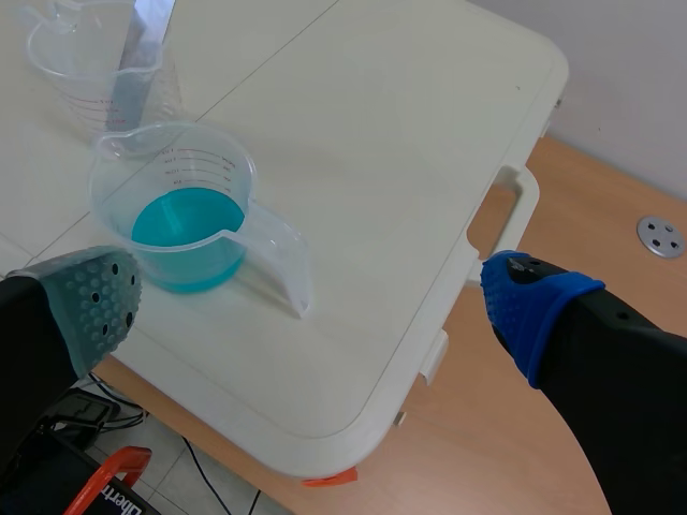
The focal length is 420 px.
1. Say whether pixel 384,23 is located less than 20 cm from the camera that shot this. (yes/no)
No.
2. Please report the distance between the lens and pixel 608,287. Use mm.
633 mm.
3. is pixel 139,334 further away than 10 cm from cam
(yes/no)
Yes.
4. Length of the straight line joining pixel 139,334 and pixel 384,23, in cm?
41 cm.
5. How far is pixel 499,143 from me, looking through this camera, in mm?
409 mm.
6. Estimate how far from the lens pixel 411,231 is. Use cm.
35 cm.
